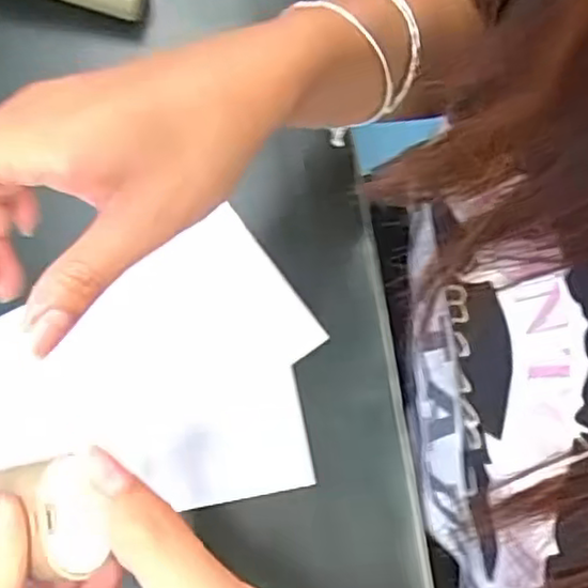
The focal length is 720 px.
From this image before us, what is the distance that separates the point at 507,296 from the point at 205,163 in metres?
0.12

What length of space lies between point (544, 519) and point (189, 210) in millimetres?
152

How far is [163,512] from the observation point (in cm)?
19.4

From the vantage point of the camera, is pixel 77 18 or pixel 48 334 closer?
pixel 48 334

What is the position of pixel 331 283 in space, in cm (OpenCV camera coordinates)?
(2.1, -0.6, 41.4)

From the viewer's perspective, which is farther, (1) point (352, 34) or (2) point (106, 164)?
(1) point (352, 34)

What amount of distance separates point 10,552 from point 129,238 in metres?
0.10

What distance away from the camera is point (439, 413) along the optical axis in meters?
0.32

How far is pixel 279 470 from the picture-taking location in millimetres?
354

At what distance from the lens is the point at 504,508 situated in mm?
252

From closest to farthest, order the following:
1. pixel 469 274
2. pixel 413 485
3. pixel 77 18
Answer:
1. pixel 469 274
2. pixel 413 485
3. pixel 77 18

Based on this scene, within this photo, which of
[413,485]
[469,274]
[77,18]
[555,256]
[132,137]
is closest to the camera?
[132,137]

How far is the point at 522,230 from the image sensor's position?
252mm

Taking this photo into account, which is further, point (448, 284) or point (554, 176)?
point (448, 284)

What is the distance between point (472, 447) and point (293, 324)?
0.12 m

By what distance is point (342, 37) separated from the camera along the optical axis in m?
0.27

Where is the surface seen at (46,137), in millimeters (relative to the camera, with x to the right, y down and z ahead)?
(-76, -48, 216)

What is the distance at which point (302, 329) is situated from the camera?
0.37 meters

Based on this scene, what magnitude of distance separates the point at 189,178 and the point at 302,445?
0.564 ft

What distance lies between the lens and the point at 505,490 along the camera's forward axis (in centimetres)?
25.3

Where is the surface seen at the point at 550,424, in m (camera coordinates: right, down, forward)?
(0.084, 0.043, 0.244)

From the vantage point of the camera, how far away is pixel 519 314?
260mm
